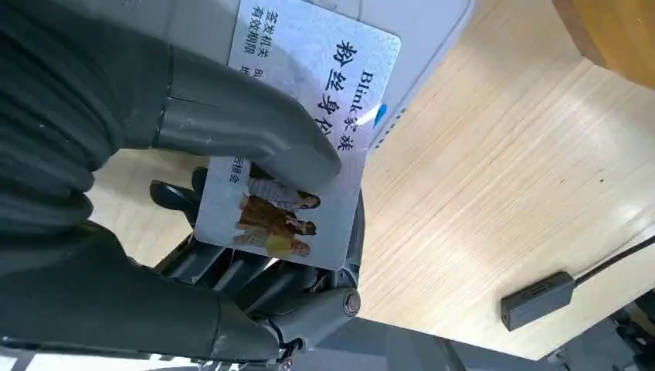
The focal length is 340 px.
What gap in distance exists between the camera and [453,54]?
16.5 centimetres

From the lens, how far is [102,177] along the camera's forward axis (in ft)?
0.537

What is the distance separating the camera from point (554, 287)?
1.092 feet

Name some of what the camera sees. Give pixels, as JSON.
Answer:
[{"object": "silver printed card", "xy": [340, 85]}, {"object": "pale slab", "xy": [432, 24]}]

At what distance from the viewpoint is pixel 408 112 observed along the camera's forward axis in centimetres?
17.8

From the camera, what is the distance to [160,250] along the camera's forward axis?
0.660 feet

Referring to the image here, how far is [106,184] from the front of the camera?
16.7 cm
